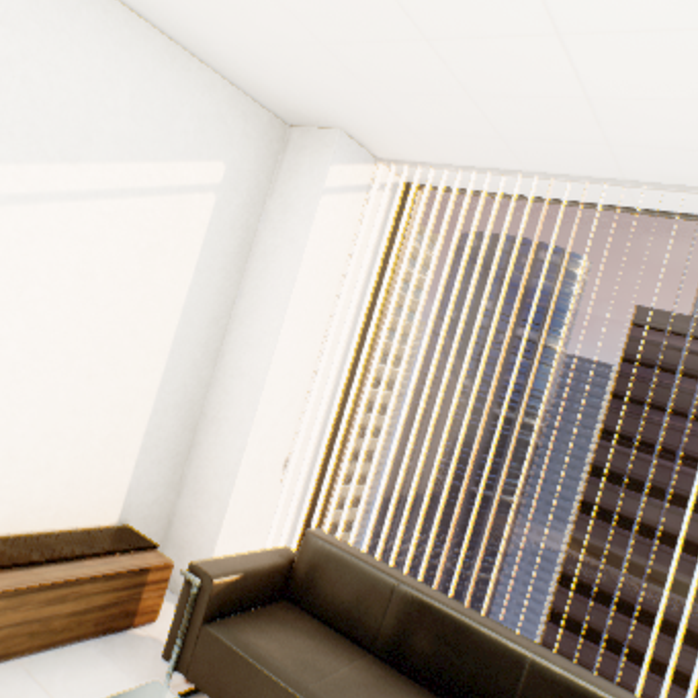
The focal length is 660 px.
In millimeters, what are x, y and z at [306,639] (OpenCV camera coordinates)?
(-221, 1281, 3040)

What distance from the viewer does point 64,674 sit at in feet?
9.42

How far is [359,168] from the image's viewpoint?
13.8 feet

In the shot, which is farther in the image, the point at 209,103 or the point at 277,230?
the point at 277,230

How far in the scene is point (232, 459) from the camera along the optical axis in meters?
3.97

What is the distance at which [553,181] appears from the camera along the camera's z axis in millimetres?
3915

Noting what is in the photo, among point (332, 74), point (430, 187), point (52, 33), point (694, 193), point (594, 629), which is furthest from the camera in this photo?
point (594, 629)

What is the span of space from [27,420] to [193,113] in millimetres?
1834

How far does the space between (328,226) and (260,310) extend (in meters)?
0.68

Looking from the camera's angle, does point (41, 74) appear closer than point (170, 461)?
Yes

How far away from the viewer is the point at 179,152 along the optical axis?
3.40 metres

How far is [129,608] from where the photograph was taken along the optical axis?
3.37 meters

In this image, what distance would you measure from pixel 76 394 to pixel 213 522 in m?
1.23

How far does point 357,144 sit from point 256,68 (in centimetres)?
101

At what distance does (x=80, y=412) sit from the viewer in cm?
331

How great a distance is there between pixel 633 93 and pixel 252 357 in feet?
7.88

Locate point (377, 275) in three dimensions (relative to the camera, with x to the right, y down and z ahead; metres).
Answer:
(0.17, -0.55, 4.75)

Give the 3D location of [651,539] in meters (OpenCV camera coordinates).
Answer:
(22.31, 14.08, 55.20)

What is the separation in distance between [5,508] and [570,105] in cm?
319

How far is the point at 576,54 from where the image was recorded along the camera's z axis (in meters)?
2.43

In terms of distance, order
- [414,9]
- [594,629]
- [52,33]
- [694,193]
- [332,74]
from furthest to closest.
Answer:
[594,629] > [694,193] > [332,74] > [52,33] > [414,9]

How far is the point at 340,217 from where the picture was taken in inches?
165
